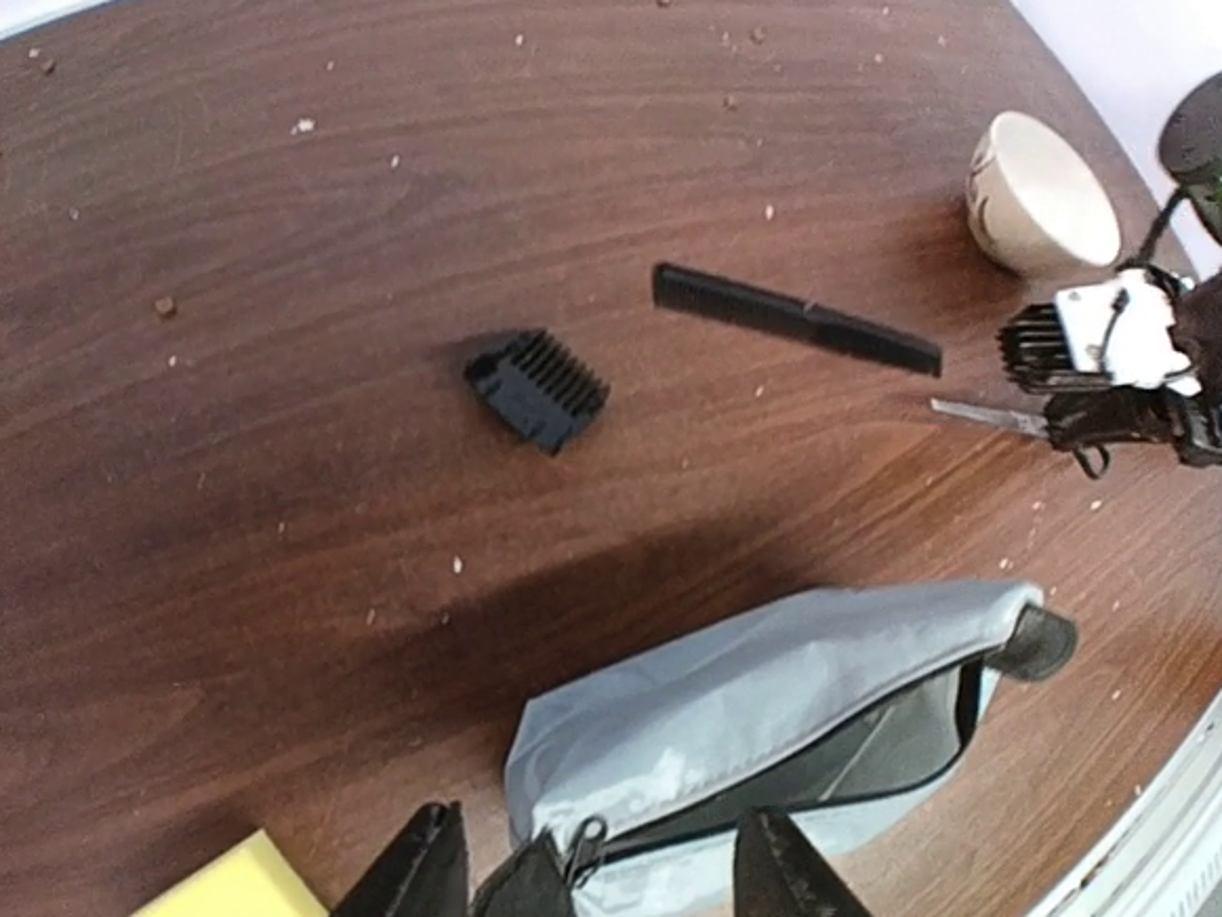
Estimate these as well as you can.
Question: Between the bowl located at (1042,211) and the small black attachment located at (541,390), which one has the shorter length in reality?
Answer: The small black attachment

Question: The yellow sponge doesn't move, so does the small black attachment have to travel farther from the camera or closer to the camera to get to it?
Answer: Closer

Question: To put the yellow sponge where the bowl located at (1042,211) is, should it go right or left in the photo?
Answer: Right

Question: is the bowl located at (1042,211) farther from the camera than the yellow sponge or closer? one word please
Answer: Farther

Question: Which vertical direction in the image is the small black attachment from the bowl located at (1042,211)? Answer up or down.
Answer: Down

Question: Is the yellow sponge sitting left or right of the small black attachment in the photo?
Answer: Left

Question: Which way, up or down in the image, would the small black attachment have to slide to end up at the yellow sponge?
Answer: Down

